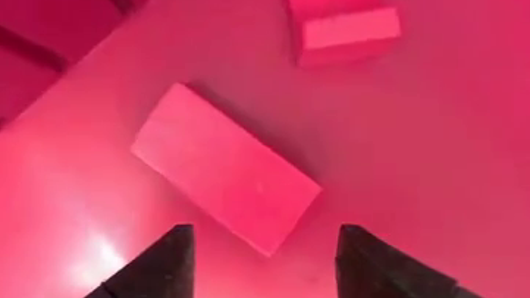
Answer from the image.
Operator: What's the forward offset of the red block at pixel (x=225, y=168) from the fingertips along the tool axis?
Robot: Depth-wise, along the approach, the red block at pixel (x=225, y=168) lies in front of the fingers by 5.4 cm.
